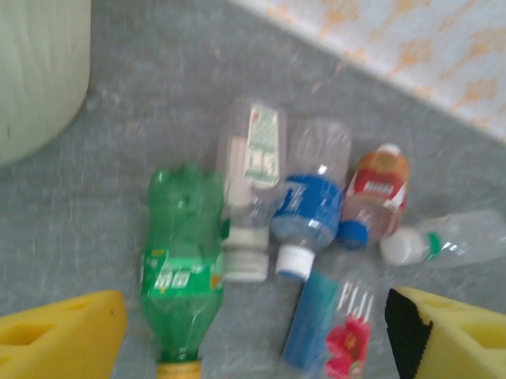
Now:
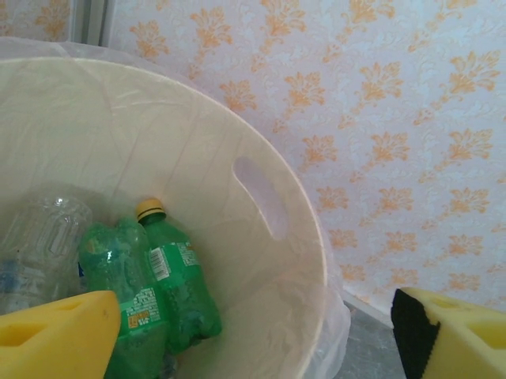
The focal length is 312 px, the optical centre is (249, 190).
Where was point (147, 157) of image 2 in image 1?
out of view
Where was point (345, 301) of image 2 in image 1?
[332, 53]
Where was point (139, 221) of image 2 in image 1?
out of view
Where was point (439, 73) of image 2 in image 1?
out of view
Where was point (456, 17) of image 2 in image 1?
out of view
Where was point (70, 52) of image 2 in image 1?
out of view
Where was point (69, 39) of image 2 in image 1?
out of view
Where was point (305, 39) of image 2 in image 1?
out of view
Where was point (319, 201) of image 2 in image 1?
out of view
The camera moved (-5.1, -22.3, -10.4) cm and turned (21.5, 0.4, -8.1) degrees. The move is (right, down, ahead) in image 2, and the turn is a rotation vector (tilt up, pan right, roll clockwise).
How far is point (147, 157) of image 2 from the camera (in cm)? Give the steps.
Match in image 1: out of view, so can't triangulate
Estimated depth ≈ 32.0 cm
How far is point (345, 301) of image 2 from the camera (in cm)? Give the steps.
Match in image 1: (332, 53)
Lens distortion: small
Without the rotation = (332, 53) rotated by (-21.5, -0.4, 8.1) degrees = (332, 189)
Parallax in y = 189 - 301 = -112 px
Pixels from centre = 189 - 190 = -1 px
Depth = (focal length · move down - pixels from centre · move ahead) / parallax = (312 · (-22.3) - (-1) · (-10.4)) / (-112) = (-6957.6 - 10.4) / (-112) = -6968 / (-112) = 62.2 cm
